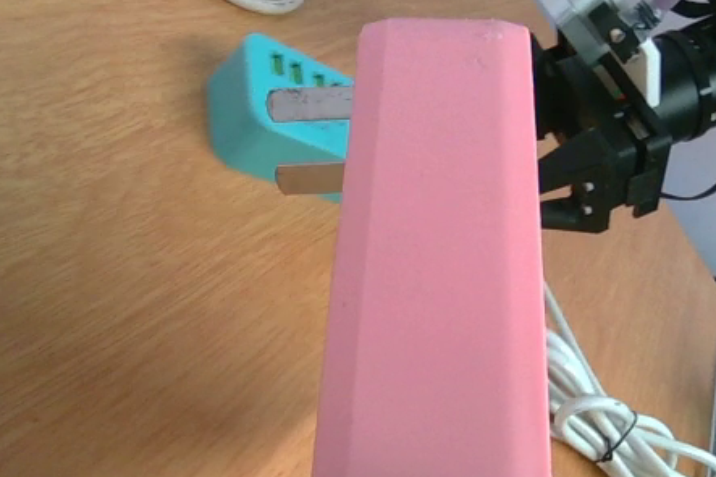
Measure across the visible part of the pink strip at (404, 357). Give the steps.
Real size ≈ 2.9 cm
Endpoints: (325, 357), (543, 357)
Size in the image = 543 - 325 = 218 px
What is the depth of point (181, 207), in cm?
23.5
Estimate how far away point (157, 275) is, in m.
0.217
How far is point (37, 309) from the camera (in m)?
0.184
